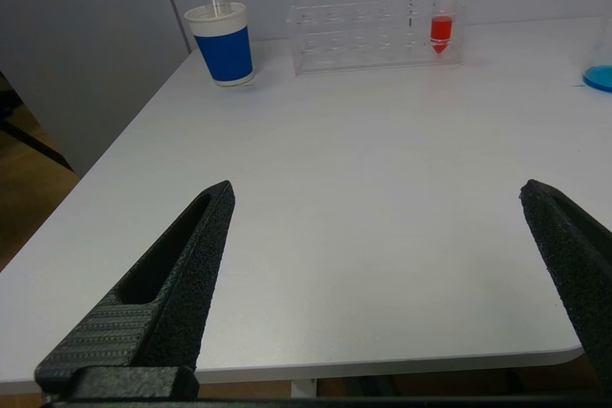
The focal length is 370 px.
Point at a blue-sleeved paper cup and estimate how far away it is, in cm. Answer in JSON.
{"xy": [219, 26], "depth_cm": 46.1}
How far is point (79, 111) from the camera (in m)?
0.840
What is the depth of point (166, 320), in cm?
7.4
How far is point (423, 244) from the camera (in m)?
0.275
